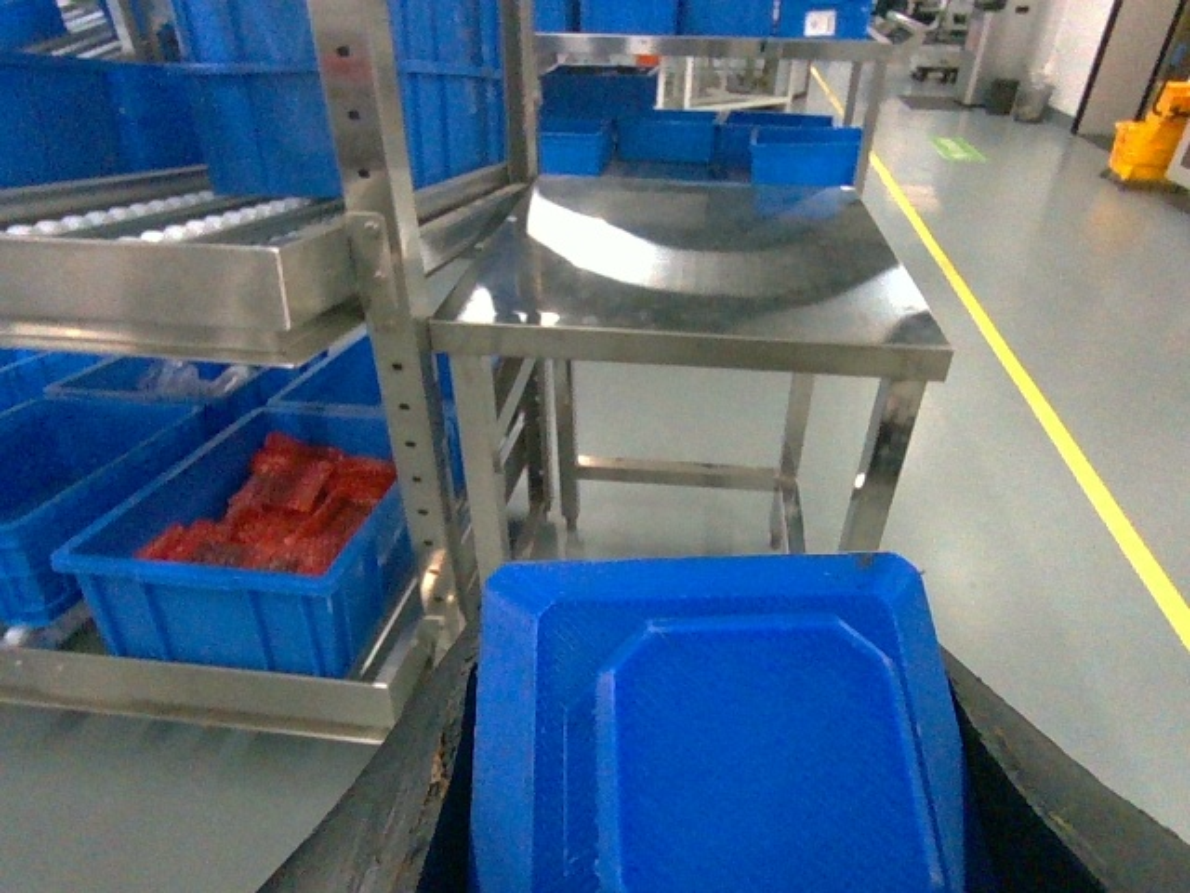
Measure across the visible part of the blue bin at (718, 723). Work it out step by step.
Actual size ≈ 4.6 cm
Edges: (476, 723), (956, 723)
Size in pixels = 956 − 476 = 480 px
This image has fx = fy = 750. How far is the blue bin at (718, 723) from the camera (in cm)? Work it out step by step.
Depth = focal length × actual size / size in pixels = 750 × 4.6 / 480 = 7.2 cm
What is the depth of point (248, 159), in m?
1.045
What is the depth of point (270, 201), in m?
1.076
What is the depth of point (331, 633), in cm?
89.7
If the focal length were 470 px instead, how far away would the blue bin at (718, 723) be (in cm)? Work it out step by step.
Depth = focal length × actual size / size in pixels = 470 × 4.6 / 480 = 4.5 cm
